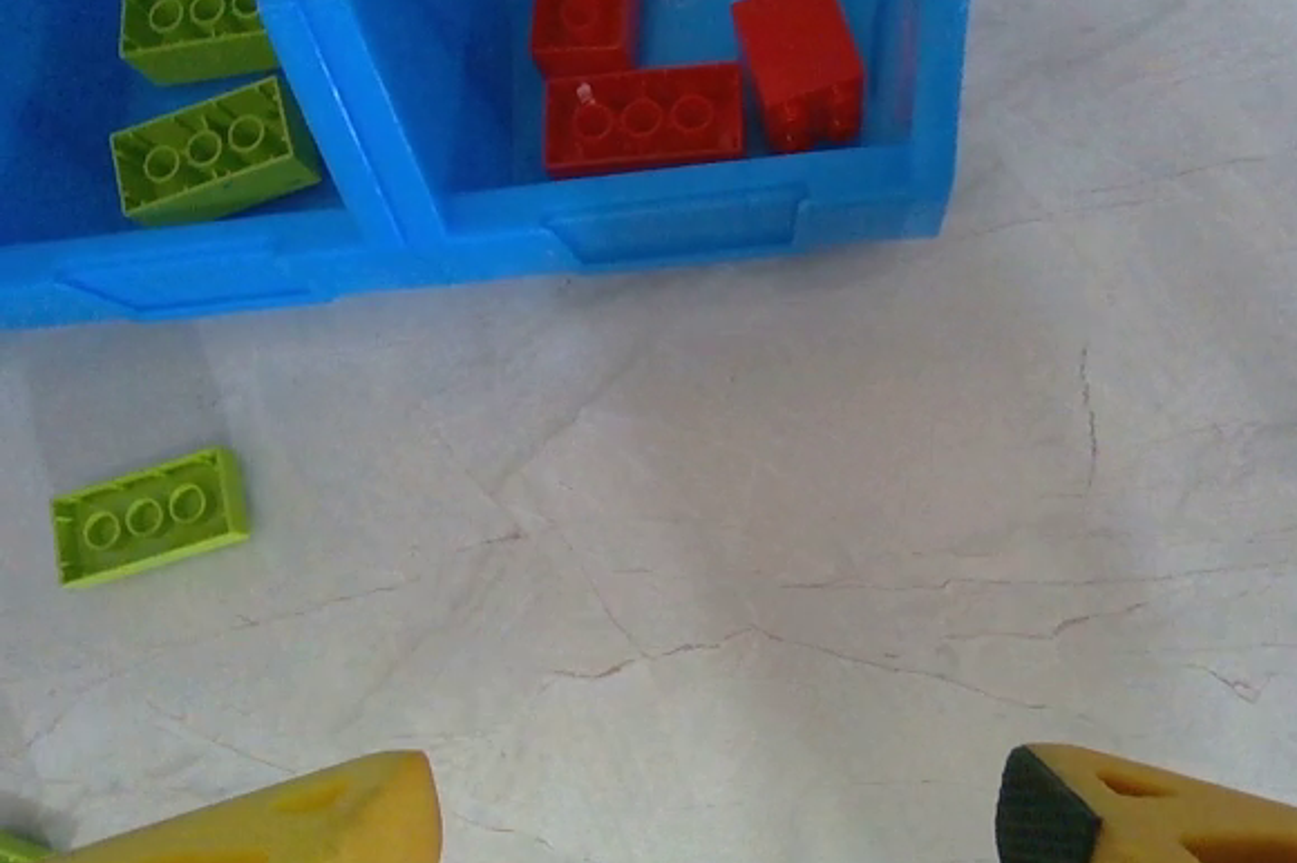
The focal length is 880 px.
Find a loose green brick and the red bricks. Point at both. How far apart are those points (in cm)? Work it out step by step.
Loose green brick: pixel (150, 515), depth ≈ 29.8 cm
Red bricks: pixel (642, 119), depth ≈ 28.5 cm
Difference in the image plane ≈ 21.3 cm
Depth difference = 29.8 − 28.5 = 1.3 cm
Distance = √(difference in the image plane² + depth difference²) = √(21.3² + 1.3²) = 21.3 cm
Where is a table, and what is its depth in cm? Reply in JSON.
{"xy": [940, 508], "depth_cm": 27.3}
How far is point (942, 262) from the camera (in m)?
0.286
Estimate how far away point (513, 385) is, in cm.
29.8
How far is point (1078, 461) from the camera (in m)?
0.270
